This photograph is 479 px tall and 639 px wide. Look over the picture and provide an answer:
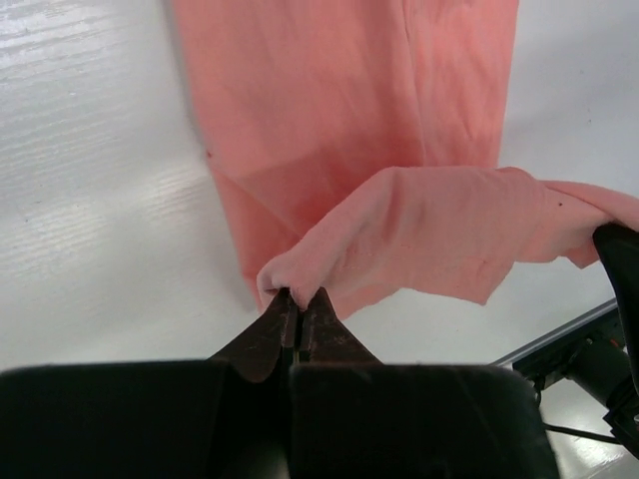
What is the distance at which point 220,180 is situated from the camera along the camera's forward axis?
0.209m

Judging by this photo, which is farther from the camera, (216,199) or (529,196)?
(216,199)

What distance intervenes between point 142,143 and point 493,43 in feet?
0.673

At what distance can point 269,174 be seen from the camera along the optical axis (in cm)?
21.3

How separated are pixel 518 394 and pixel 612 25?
0.329m

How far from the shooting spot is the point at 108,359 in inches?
9.31

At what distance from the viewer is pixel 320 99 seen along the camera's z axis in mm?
203

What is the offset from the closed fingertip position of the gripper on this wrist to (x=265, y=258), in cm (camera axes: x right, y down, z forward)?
(-2.9, -0.8, 8.8)

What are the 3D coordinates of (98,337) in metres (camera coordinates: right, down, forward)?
(-0.131, 0.054, 0.227)

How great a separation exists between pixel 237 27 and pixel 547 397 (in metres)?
0.564

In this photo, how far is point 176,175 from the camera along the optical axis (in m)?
0.200

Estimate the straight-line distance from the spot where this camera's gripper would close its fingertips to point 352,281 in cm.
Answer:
2.5

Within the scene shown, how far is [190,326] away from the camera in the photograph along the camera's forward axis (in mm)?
248

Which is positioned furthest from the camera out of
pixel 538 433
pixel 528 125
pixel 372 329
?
pixel 372 329

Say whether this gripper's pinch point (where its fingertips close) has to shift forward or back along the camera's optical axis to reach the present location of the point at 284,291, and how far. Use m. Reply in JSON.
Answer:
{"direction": "back", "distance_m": 0.024}

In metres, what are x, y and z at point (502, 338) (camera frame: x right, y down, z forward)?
(0.186, 0.097, 0.400)

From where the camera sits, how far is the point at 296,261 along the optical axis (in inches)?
5.10

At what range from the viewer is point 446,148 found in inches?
9.73

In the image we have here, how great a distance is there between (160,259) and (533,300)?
0.350 metres

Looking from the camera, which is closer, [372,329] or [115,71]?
[115,71]

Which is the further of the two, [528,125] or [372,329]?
[372,329]

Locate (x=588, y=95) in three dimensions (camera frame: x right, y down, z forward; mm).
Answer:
(194, -109, 282)

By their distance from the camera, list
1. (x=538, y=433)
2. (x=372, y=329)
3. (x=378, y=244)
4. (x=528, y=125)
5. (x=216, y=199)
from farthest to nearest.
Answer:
1. (x=372, y=329)
2. (x=528, y=125)
3. (x=216, y=199)
4. (x=378, y=244)
5. (x=538, y=433)

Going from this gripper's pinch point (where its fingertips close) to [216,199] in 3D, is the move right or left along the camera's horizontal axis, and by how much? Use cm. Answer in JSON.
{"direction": "left", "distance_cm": 5.2}

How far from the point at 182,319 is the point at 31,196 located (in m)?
0.105

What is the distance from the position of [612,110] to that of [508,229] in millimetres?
220

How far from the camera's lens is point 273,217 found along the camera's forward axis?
227 millimetres
